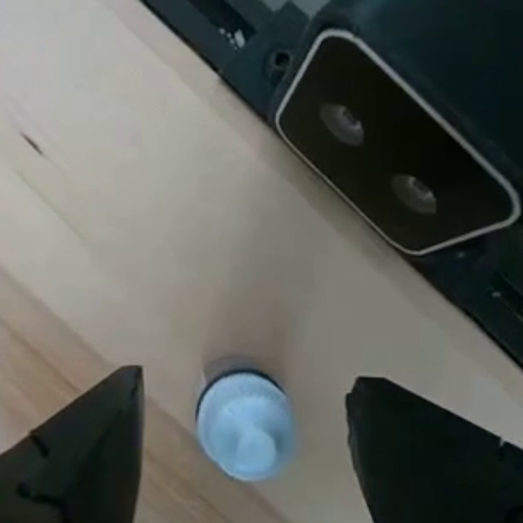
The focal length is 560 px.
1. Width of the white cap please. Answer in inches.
0.8
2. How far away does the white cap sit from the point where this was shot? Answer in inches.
4.4
